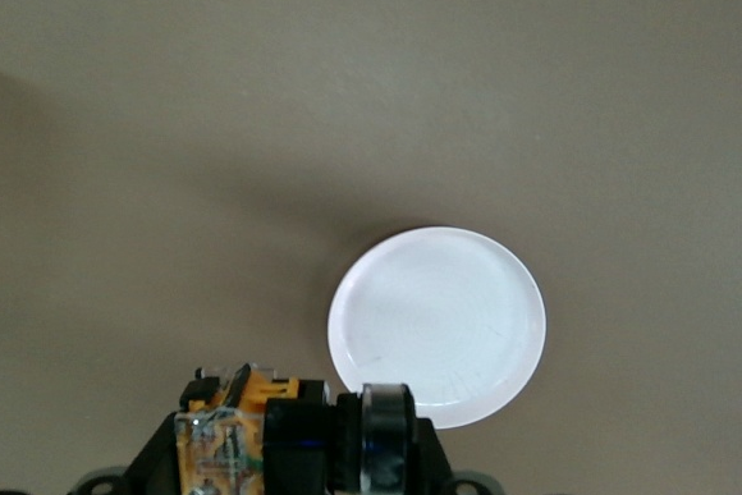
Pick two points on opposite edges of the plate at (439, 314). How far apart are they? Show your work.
Actual span: about 18.5 cm
Edges: (342, 281), (537, 364)
Apparent span = sqrt((537 - 342)^2 + (364 - 281)^2) = 212 px
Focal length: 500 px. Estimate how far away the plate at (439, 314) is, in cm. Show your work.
Distance = focal length * actual span / apparent span = 500 * 18.5 / 212 = 43.6 cm
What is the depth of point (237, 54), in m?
0.400
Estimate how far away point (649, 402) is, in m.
0.448
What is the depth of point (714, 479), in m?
0.461
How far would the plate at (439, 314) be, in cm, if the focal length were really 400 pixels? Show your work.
Distance = focal length * actual span / apparent span = 400 * 18.5 / 212 = 34.9 cm
